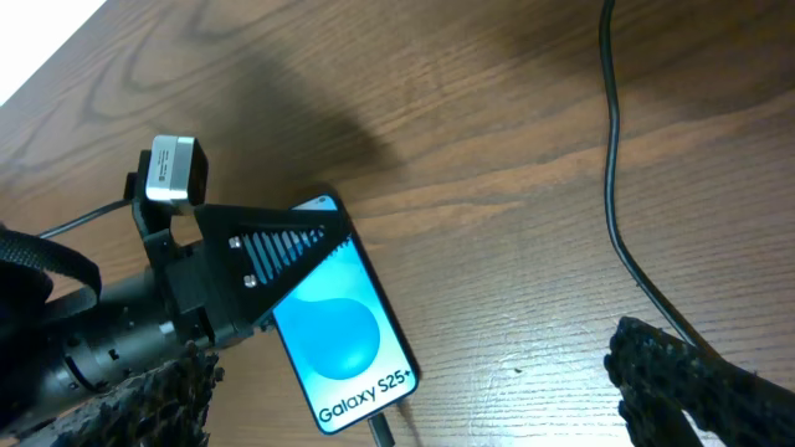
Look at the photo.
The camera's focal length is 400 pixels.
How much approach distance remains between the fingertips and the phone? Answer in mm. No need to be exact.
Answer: approx. 161 millimeters
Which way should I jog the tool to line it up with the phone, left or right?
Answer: left
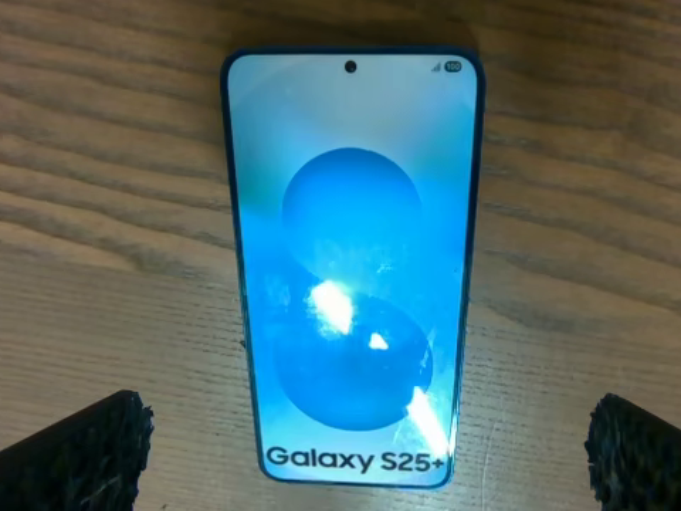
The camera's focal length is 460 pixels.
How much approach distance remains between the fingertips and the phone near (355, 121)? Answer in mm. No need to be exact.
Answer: approx. 66 millimeters
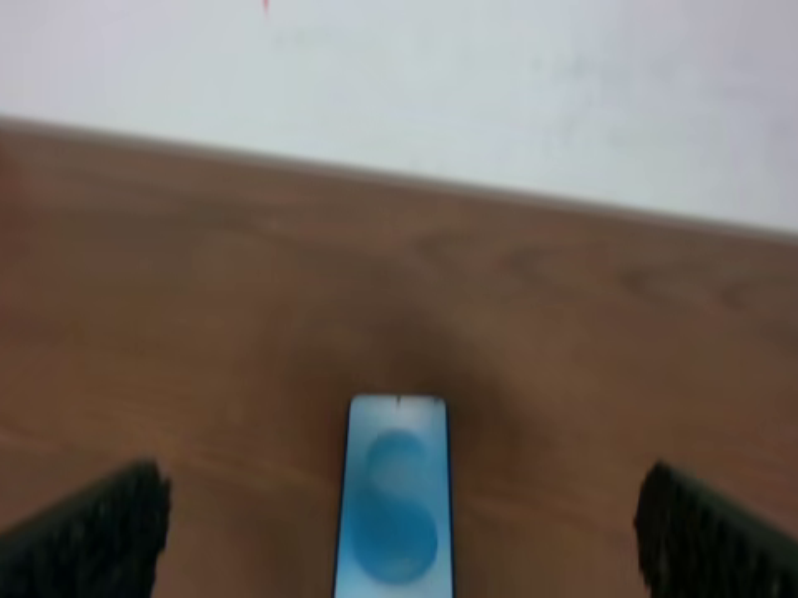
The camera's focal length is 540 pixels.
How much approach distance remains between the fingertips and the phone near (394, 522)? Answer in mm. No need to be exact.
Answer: approx. 182 millimeters
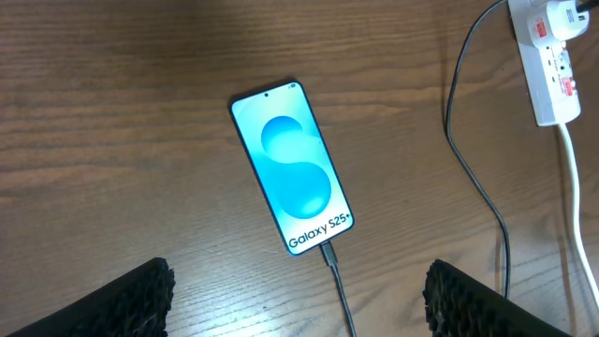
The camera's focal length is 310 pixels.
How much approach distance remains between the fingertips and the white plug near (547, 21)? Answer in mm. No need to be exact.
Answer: approx. 326 millimeters
